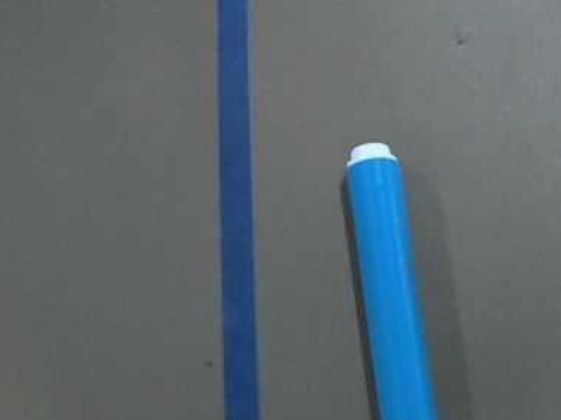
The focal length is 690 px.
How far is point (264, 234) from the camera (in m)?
0.208
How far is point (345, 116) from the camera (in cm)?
21.6
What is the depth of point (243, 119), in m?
0.217
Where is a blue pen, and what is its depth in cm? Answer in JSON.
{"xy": [397, 340], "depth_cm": 18.5}
